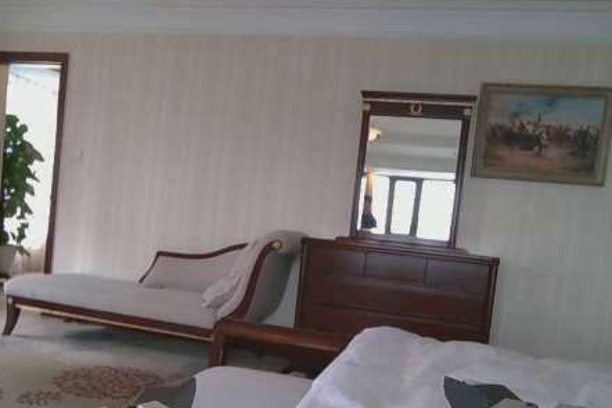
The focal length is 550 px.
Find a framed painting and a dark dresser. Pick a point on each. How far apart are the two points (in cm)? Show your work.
Framed painting: pixel (542, 132), depth ~ 337.3 cm
Dark dresser: pixel (399, 286), depth ~ 317.7 cm
Offset across the image ~ 133.1 cm
Depth offset = 337.3 - 317.7 = 19.6 cm
Total distance = sqrt(offset across the image**2 + depth offset**2) = sqrt(133.1**2 + 19.6**2) = 134.5 cm
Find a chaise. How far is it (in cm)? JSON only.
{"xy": [144, 289], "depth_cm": 366.4}
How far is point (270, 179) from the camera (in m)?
3.789
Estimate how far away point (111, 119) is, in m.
4.031
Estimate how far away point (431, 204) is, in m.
3.532
